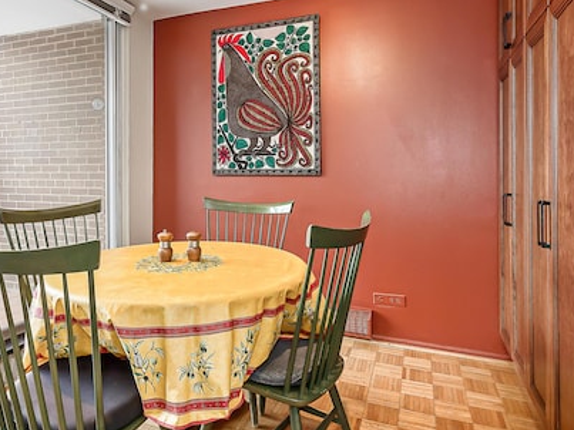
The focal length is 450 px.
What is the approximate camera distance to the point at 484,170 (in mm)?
2994

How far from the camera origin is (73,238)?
3.18 m

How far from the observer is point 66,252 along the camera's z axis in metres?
0.97

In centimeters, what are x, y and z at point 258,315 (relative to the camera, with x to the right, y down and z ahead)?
(-9, 31, 139)

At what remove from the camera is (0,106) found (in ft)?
9.82

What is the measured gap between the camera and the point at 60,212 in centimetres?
210

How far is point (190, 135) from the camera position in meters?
3.58

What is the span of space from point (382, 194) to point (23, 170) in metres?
2.59

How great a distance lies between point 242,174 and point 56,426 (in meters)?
2.48

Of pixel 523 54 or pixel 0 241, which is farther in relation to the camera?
pixel 0 241

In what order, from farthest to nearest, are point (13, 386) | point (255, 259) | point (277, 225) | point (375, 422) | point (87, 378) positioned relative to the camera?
point (277, 225), point (375, 422), point (255, 259), point (87, 378), point (13, 386)

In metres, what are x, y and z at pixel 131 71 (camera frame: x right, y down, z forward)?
(-1.24, -1.14, 3.43)

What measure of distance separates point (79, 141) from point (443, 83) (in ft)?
8.47

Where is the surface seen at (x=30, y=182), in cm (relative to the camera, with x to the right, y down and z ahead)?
(-190, -24, 314)

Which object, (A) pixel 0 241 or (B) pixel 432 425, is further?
(A) pixel 0 241

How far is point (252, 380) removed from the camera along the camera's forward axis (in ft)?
4.99

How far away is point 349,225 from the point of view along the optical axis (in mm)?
3282

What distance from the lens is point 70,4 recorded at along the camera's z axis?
9.79ft

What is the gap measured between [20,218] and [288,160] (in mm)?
1905

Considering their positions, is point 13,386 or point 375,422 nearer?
point 13,386

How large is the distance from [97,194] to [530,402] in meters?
2.96

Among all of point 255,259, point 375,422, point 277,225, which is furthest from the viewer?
point 277,225

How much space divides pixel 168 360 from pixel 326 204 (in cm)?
219
